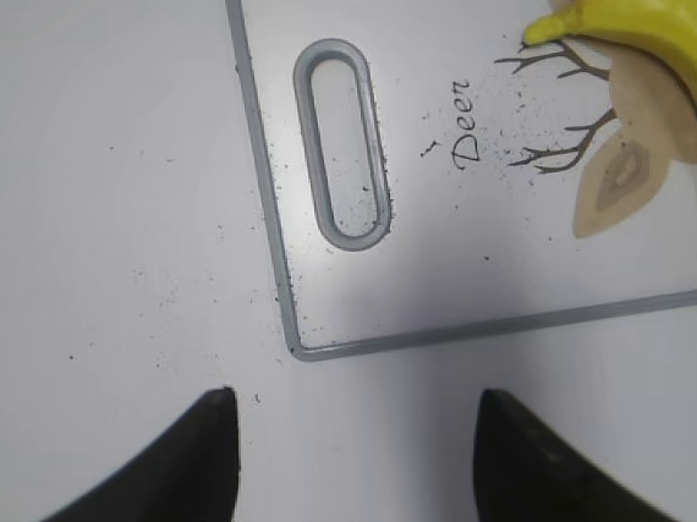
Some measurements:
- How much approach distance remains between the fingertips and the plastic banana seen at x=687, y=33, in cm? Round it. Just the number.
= 19
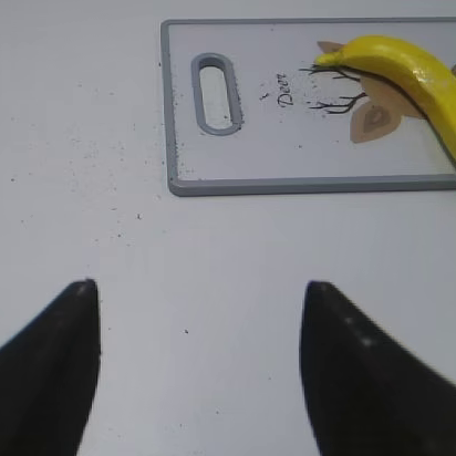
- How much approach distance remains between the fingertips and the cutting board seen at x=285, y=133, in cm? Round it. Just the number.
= 35
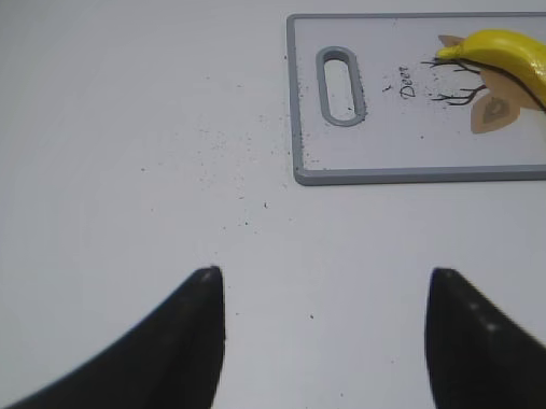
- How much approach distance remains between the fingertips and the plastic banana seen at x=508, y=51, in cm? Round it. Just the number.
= 40
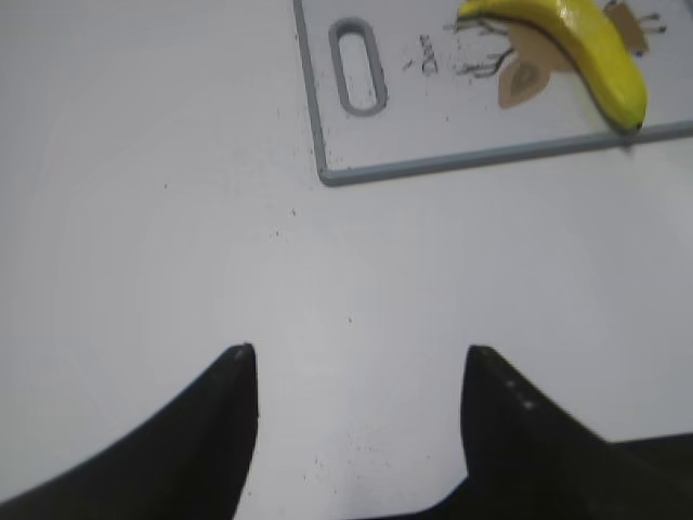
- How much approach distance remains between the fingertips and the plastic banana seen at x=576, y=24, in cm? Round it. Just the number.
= 37
